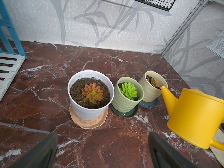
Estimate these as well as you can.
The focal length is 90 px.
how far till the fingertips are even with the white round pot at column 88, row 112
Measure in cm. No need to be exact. Approximately 11 cm.
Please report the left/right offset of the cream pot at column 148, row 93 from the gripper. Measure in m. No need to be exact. Roughly 0.19 m right for the cream pot at column 148, row 93.
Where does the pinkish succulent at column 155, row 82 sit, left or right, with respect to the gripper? right
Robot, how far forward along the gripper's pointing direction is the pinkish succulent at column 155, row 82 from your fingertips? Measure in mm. The pinkish succulent at column 155, row 82 is 292 mm ahead.
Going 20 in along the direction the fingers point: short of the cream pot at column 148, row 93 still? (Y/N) N.
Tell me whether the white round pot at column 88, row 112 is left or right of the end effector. left
